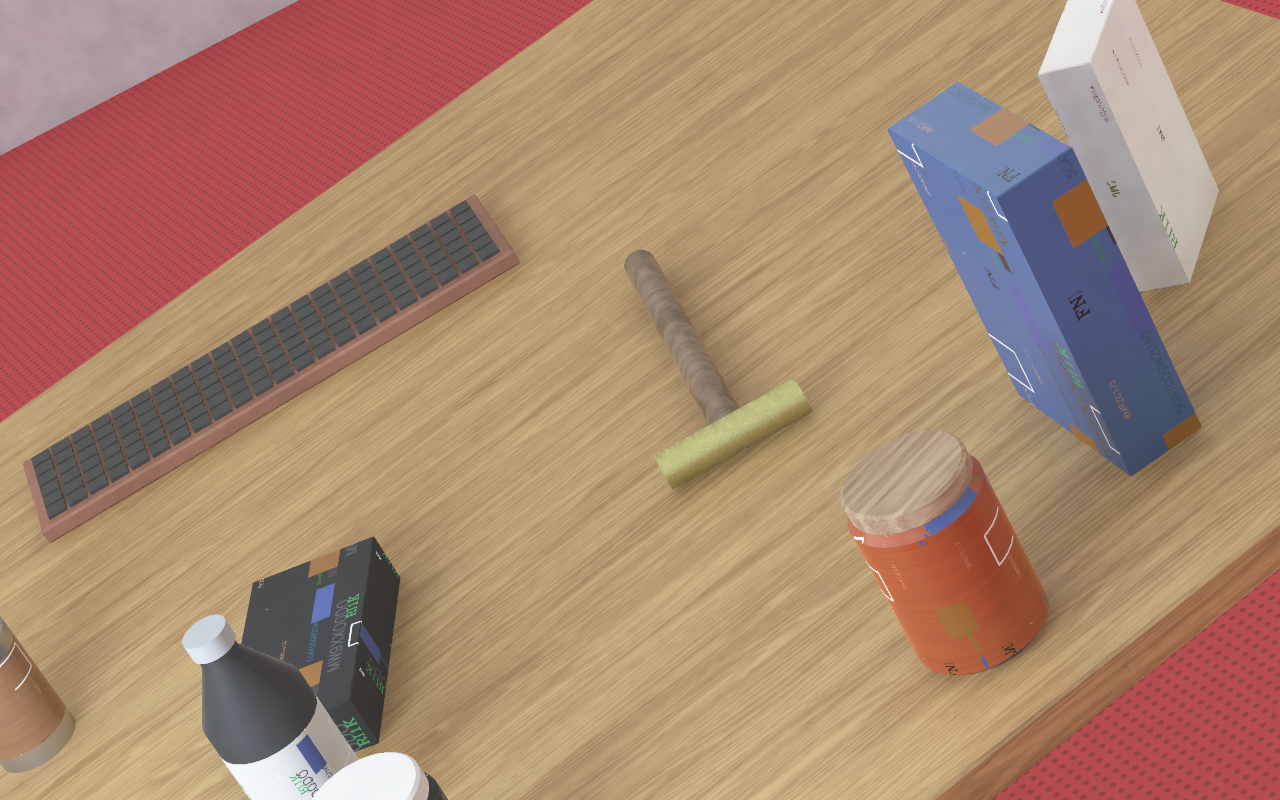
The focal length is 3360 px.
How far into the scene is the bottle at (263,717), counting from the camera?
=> 6.7 ft
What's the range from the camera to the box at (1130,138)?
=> 7.1 ft
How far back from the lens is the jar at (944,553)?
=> 6.4 ft
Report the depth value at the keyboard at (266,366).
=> 8.9 ft
